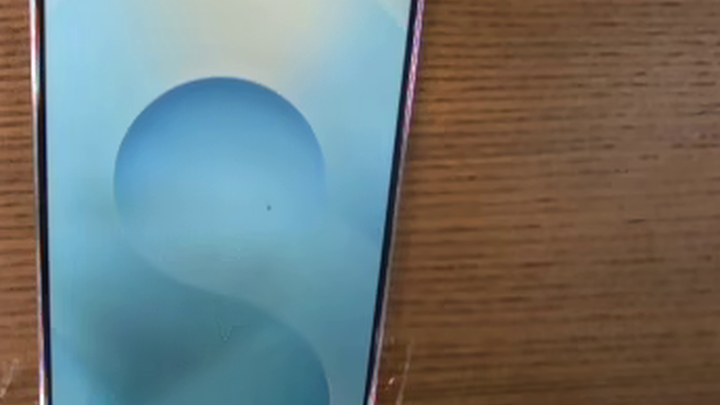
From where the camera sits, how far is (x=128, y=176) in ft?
0.40

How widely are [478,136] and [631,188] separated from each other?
38mm

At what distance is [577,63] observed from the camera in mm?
149

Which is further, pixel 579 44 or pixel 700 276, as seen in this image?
pixel 700 276

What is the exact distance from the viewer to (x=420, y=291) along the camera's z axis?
153mm

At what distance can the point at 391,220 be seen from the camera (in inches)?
5.48

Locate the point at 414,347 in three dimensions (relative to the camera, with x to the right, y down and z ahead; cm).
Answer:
(1.1, 3.3, 15.7)

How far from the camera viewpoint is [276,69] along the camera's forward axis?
0.12m

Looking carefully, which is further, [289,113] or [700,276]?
[700,276]

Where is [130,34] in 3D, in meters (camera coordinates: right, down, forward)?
(-0.041, -0.030, 0.116)

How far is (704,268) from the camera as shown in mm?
170

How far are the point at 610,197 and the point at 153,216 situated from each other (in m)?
0.10

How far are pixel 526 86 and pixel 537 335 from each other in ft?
0.19

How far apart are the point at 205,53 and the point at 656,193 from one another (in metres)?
0.10

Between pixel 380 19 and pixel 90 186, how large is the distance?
0.06 meters

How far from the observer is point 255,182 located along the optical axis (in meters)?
0.13

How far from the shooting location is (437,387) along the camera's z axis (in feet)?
0.53

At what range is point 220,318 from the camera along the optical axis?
133mm

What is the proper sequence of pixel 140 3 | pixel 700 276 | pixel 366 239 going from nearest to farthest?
pixel 140 3 < pixel 366 239 < pixel 700 276

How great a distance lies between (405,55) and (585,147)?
48 mm

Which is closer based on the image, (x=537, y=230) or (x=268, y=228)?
(x=268, y=228)

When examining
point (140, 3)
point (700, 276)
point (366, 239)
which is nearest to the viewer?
point (140, 3)

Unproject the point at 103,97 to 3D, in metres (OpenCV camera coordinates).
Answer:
(-0.046, -0.019, 0.117)
